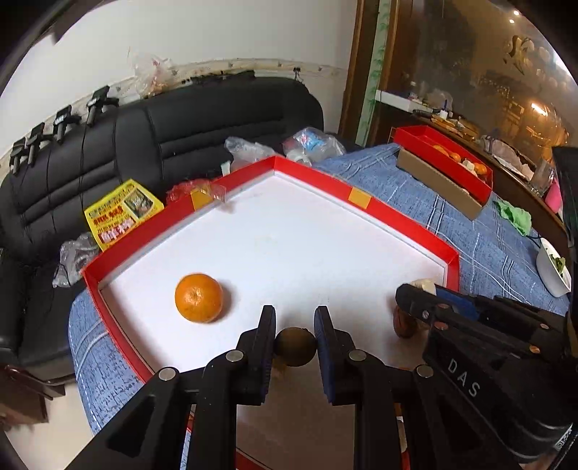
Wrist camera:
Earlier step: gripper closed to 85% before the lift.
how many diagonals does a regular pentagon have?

A regular pentagon has five diagonals.

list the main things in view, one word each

Gripper, tray, orange, sofa, cloth, bowl, box

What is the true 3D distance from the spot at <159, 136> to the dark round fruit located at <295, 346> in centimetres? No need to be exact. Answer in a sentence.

That's roughly 98 cm.

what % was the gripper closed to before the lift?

85%

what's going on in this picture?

A black gripper holds a small dark round item above a white tray with a red rim, on a surface covered in blue cloth.

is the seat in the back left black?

Yes, it's black

